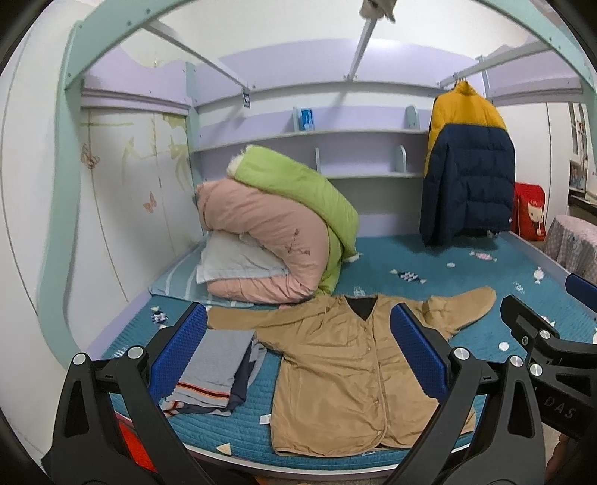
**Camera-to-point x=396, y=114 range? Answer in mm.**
1004

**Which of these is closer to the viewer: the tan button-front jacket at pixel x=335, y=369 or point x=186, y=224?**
tan button-front jacket at pixel x=335, y=369

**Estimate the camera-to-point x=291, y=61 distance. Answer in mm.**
932

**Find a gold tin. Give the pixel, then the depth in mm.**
Not in this picture

